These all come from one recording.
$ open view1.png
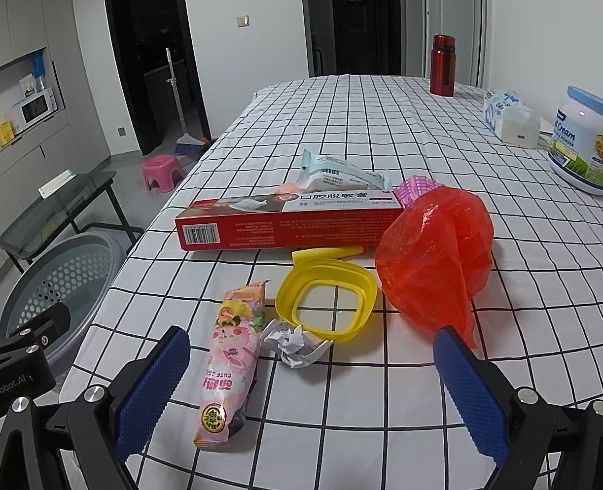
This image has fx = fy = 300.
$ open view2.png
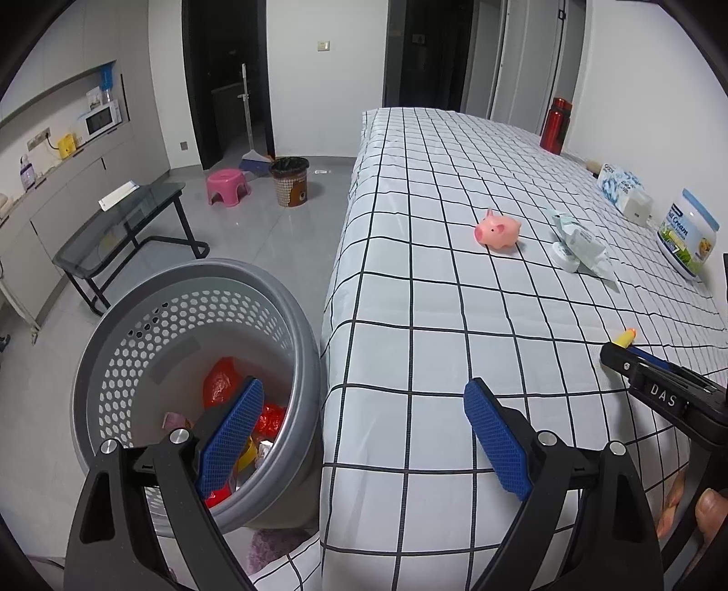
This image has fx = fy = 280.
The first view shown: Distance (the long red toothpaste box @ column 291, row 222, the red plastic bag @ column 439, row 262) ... 14 cm
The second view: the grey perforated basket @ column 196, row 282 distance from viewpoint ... 27 cm
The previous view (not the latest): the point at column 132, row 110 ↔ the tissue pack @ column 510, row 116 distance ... 298 cm
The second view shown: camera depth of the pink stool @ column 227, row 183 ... 159 cm
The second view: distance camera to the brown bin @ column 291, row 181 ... 154 cm
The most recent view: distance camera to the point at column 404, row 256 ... 23 cm
